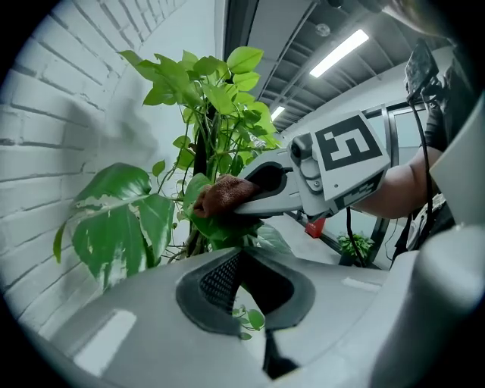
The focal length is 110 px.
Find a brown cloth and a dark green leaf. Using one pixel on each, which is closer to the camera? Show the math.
Brown cloth: pixel (216, 200), depth ~ 13.0 cm
Dark green leaf: pixel (157, 169), depth ~ 48.7 cm
Comparison: 13.0 < 48.7
Closer to the camera: brown cloth
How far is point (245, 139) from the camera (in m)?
0.306
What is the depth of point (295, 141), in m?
0.119
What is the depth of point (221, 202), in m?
0.132
